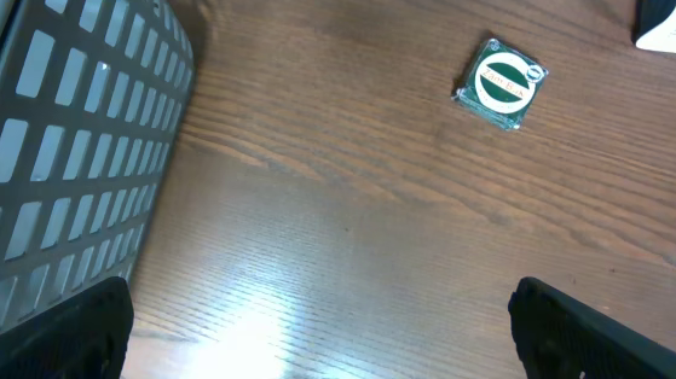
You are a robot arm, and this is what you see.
> How wide is the green-and-white round label, for grasping purposes? A rough figure will do.
approximately 6 centimeters
> What's the depth to the green-and-white round label? A rough figure will do.
approximately 36 centimeters
> Depth reading at the grey slatted basket? A rough figure will do.
approximately 19 centimeters
